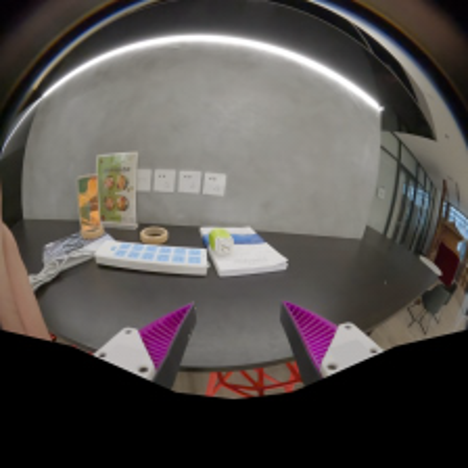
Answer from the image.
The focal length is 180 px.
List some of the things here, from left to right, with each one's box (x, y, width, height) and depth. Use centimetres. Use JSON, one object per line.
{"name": "beige tape roll", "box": [79, 226, 25, 14], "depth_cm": 49.8}
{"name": "white power strip", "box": [96, 240, 113, 36], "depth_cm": 41.6}
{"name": "green and white box", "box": [96, 153, 42, 77], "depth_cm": 57.9}
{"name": "white wall socket", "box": [136, 169, 17, 23], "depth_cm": 66.0}
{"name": "beige tape roll", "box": [140, 226, 29, 18], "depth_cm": 63.6}
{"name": "white wall socket", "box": [153, 169, 23, 23], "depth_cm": 67.1}
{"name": "white wall socket", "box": [178, 171, 23, 23], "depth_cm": 69.3}
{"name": "white book", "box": [201, 228, 87, 50], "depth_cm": 56.6}
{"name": "white wall socket", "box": [203, 173, 25, 23], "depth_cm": 71.3}

